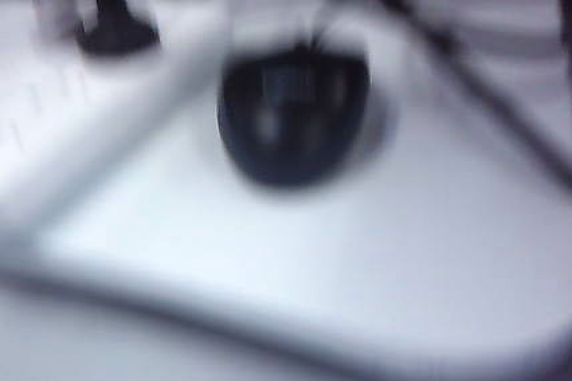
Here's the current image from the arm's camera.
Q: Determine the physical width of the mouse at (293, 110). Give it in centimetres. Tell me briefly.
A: 6.1 centimeters wide.
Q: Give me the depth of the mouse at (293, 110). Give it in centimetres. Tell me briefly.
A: About 22.7 centimeters.
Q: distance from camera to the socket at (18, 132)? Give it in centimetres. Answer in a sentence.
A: The socket at (18, 132) sits about 23.5 centimeters away.
